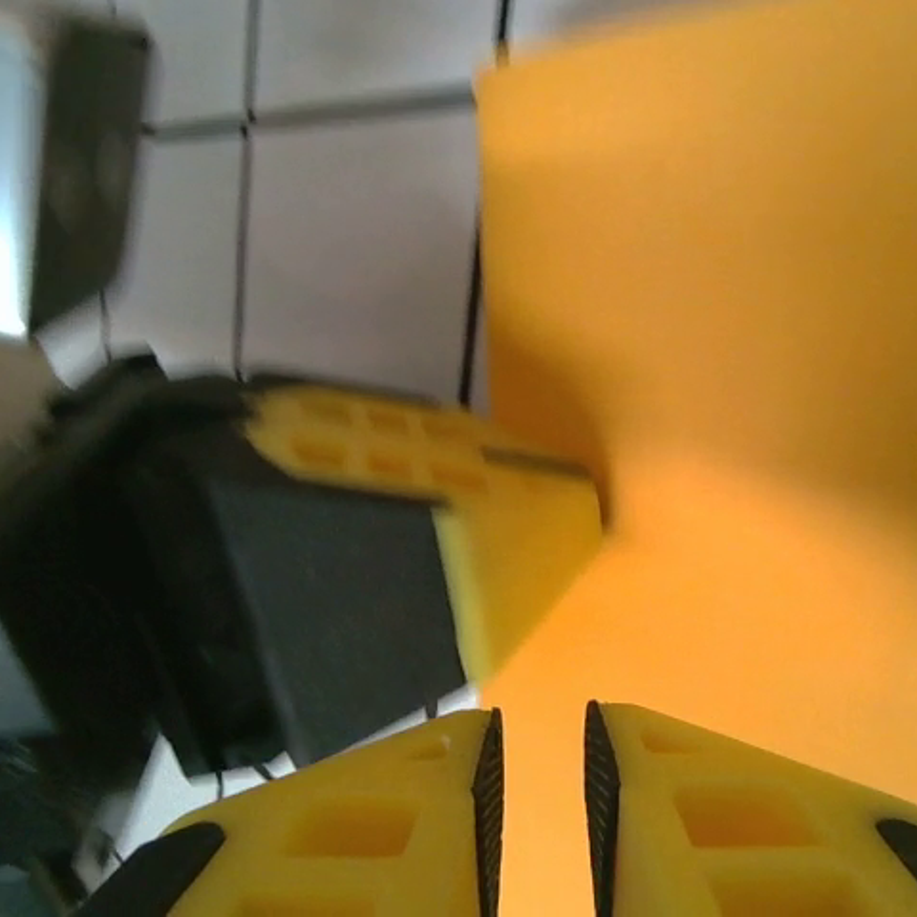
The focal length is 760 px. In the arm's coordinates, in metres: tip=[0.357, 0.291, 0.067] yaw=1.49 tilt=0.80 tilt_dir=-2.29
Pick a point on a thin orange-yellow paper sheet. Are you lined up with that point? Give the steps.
Thin orange-yellow paper sheet: pixel (772, 218)
Spot straight below the gripper: (737, 651)
Gap right in the image ≈ 0.009 m
Gap up in the image ≈ 0.073 m
Image right, in the arm's axes = (cos(yaw), sin(yaw)) = (cos(1.49), sin(1.49)) = (0.081, 0.997)
Image up, in the arm's axes = (-sin(yaw), cos(yaw)) = (-0.997, 0.081)
Move = gap right * image right + gap up * image up = 0.009 * (0.081, 0.997) + 0.073 * (-0.997, 0.081) = (-0.072, 0.015) m
New position = tip + move = (0.357, 0.291) + (-0.072, 0.015) = (0.285, 0.306) m
Length of the move = sqrt((-0.072)^2 + 0.015^2) = 0.074 m
Lined up (within 0.02 m)? 0.074 >= 0.02, so no
